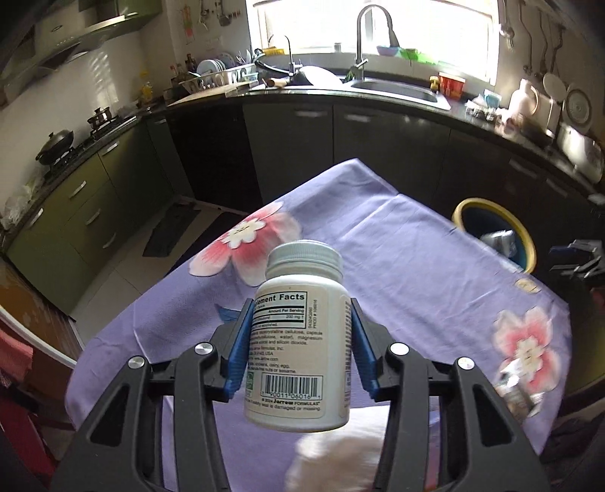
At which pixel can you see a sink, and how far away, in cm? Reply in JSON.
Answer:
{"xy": [397, 89], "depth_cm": 82.4}

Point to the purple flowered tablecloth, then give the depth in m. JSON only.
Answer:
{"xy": [397, 265], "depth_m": 0.288}

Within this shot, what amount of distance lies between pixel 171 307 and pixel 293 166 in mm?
850

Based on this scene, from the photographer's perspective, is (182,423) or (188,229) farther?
(188,229)

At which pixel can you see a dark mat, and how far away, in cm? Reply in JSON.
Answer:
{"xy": [172, 229], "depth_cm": 144.8}

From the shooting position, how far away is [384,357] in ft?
0.24

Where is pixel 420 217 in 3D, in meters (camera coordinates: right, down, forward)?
(0.194, -0.049, 0.341)

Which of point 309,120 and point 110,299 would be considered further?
point 110,299

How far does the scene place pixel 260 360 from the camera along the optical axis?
0.259 feet

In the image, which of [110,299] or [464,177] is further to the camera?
[110,299]

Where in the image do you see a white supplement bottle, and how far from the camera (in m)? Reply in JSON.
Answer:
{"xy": [301, 341], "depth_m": 0.079}

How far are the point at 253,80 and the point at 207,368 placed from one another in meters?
1.35

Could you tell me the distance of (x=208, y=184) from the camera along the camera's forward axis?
134.3cm

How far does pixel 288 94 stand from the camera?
71.5 cm

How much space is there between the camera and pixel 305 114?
0.76 meters

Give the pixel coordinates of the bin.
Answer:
(518,231)

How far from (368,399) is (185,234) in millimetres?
1495

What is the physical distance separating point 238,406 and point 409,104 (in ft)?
2.69

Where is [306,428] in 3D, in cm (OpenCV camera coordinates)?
(0.2, 6.3, 6.3)

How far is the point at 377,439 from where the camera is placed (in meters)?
0.10

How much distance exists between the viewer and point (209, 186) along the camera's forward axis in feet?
4.44

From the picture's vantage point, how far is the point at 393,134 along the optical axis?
669 mm
